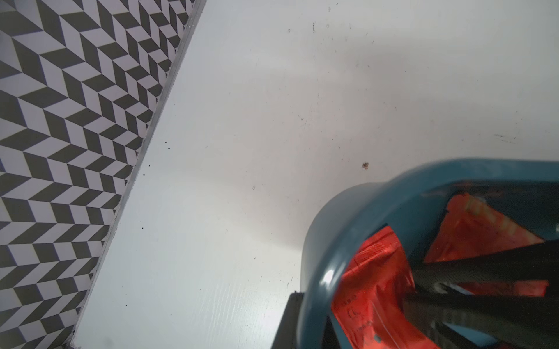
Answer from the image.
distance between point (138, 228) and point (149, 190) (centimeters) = 5
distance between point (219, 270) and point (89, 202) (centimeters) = 22
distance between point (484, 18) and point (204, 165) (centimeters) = 50
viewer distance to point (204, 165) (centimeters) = 29
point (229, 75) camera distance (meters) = 0.32
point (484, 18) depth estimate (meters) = 0.32
